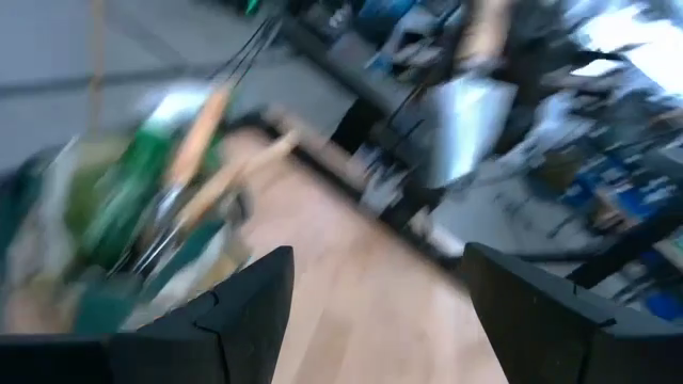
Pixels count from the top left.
**Question:** Find the real distance, not the image one, between the spot at pixel (x=463, y=356) and the bag near (x=96, y=223).
A) 3.0 feet B) 1.8 feet
**Answer:** B) 1.8 feet

**Question:** Find the real distance, not the image one, between the spot at pixel (x=148, y=260) and the spot at pixel (x=457, y=217).
A) 19.1 feet B) 11.6 feet
**Answer:** B) 11.6 feet

**Question:** Find the real distance, not the image one, between the spot at pixel (x=472, y=235) and the spot at pixel (x=134, y=44).
A) 4.3 feet B) 10.6 feet C) 6.7 feet
**Answer:** B) 10.6 feet

**Question:** Find the real distance, not the image one, between the spot at pixel (x=85, y=62) and the spot at pixel (x=199, y=216).
A) 7.4 feet B) 10.8 feet
**Answer:** A) 7.4 feet

**Question:** Which is farther out, the bag near (x=96, y=223) or the spot at pixel (x=134, y=44)?
A) the spot at pixel (x=134, y=44) B) the bag near (x=96, y=223)
**Answer:** A) the spot at pixel (x=134, y=44)

**Question:** What depth would a depth sensor at the camera report for the spot at pixel (x=457, y=217)?
A) 8.1 feet B) 11.5 feet C) 16.3 feet
**Answer:** B) 11.5 feet

**Question:** Is the spot at pixel (x=472, y=235) nearer to the camera than the spot at pixel (x=85, y=62), or the other way round?
A) the spot at pixel (x=472, y=235) B) the spot at pixel (x=85, y=62)
**Answer:** B) the spot at pixel (x=85, y=62)

**Question:** Depth to the spot at pixel (x=148, y=260), please.
A) 0.4 feet B) 0.7 feet C) 0.1 feet D) 0.2 feet
**Answer:** B) 0.7 feet

